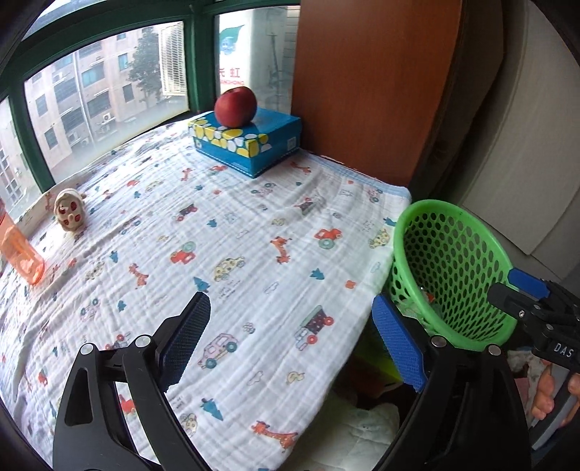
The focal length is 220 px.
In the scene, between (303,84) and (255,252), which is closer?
(255,252)

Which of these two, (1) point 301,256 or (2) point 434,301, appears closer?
(1) point 301,256

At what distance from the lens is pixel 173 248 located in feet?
1.02

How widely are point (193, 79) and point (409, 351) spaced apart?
888 mm

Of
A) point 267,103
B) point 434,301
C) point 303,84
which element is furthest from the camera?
point 267,103

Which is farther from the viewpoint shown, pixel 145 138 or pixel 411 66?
pixel 145 138

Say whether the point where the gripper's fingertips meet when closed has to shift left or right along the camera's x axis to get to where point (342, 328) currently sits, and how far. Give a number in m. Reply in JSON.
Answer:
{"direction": "right", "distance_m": 0.060}

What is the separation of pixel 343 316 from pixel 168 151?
0.58m

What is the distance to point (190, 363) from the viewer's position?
207 mm

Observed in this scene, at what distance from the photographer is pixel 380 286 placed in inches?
10.92

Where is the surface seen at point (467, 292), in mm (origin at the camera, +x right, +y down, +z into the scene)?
(365, 122, 348)

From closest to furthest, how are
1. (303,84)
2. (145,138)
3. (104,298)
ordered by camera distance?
(104,298)
(303,84)
(145,138)

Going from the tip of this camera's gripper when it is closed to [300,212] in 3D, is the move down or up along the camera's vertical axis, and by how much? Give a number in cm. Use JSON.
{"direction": "up", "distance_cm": 7.1}

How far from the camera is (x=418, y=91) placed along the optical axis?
28.4 centimetres

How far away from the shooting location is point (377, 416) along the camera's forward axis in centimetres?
26.6

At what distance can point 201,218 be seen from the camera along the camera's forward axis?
35.5 cm

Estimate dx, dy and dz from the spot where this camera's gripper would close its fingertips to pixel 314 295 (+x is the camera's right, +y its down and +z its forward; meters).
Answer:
(0.028, 0.041, 0.142)

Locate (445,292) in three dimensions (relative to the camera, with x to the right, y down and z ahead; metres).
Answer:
(0.348, 0.131, 0.407)

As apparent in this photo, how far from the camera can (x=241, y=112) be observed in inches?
14.80

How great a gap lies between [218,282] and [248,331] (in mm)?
79

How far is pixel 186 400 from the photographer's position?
17.6 centimetres

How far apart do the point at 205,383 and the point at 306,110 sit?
1.681 feet

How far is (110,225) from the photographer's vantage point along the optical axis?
0.33 metres

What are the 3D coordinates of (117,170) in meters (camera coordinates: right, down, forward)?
(-0.480, -0.177, 0.458)

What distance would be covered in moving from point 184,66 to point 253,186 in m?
0.61

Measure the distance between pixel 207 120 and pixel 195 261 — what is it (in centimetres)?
33.6

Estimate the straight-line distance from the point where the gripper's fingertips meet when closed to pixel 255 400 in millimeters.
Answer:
155
